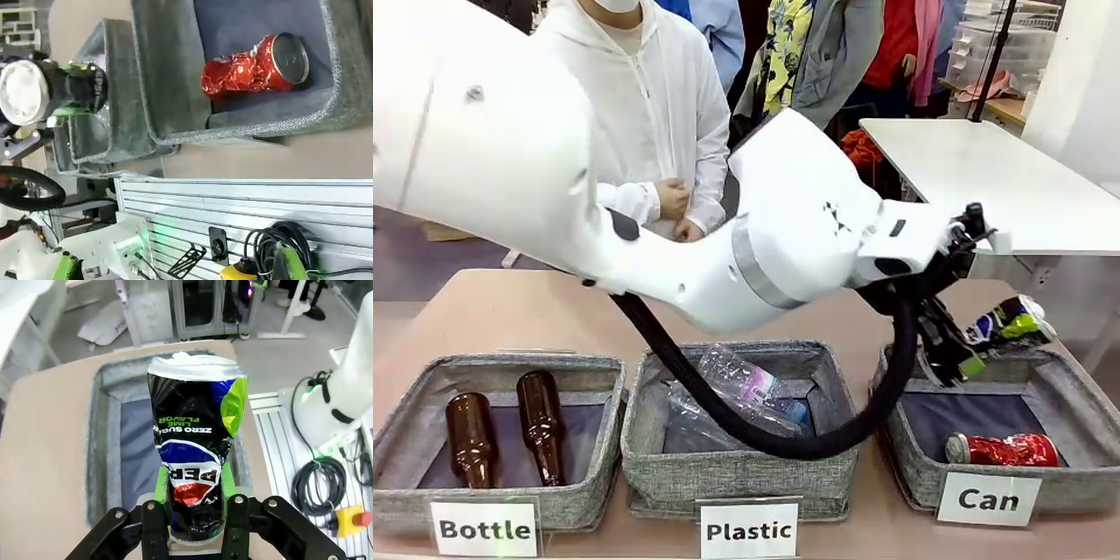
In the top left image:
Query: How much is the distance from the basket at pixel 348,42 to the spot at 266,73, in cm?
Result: 10.3 centimeters
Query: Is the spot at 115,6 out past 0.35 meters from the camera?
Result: yes
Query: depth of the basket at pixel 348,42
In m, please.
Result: Estimated at 0.242 meters.
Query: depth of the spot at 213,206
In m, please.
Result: The spot at 213,206 sits about 0.747 meters away.
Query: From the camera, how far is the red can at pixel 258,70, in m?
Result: Estimated at 0.345 meters.
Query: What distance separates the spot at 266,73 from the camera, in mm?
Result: 334 millimeters from the camera.
